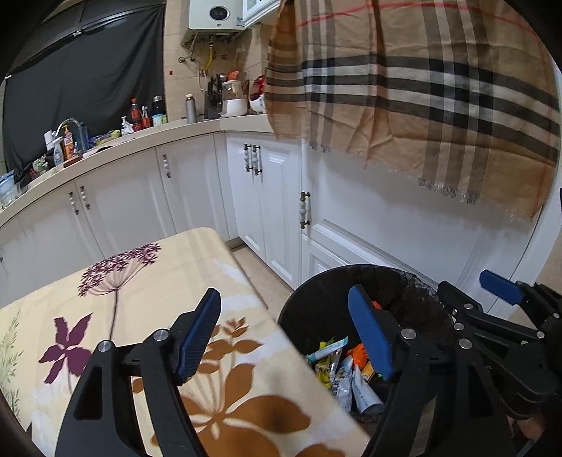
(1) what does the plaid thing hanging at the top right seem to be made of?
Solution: woven fabric
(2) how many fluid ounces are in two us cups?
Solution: 16 fluid ounces
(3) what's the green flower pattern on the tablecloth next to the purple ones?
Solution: it's brown, not green
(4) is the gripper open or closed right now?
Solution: the gripper is open.
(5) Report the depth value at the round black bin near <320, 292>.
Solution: About 35.0 centimeters
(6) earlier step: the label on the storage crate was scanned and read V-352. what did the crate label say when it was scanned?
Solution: V-352
